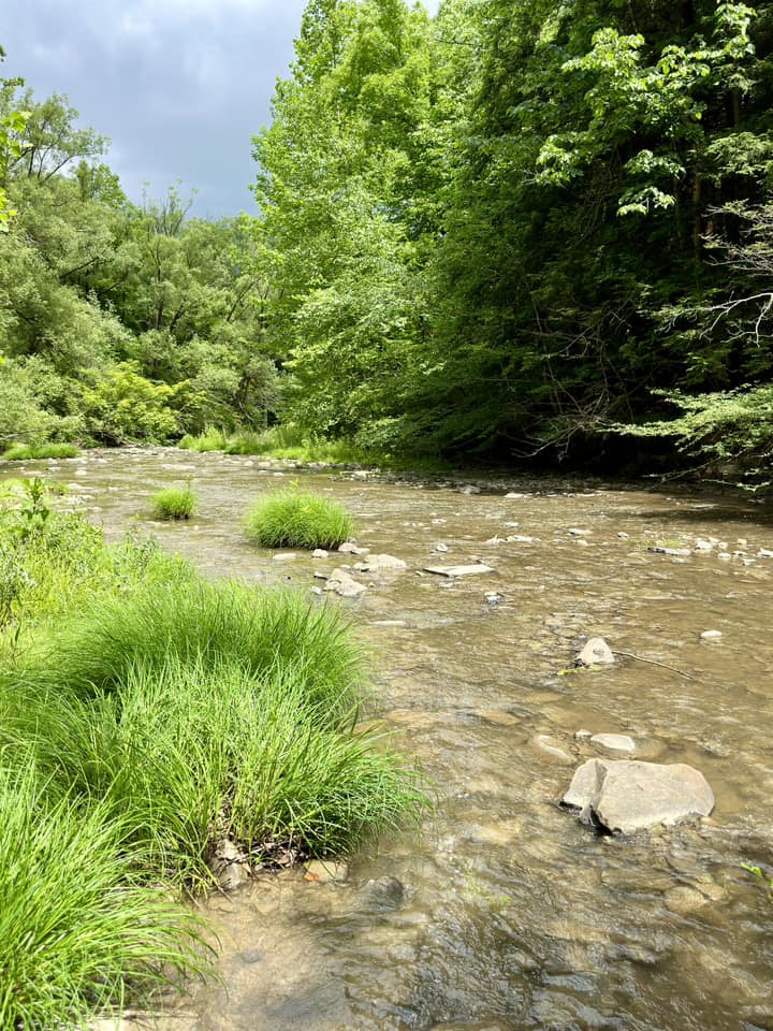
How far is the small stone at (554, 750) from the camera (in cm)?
261.9
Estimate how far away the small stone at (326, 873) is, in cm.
190.4
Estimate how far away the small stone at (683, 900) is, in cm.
179.0
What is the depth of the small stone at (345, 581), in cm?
503.9
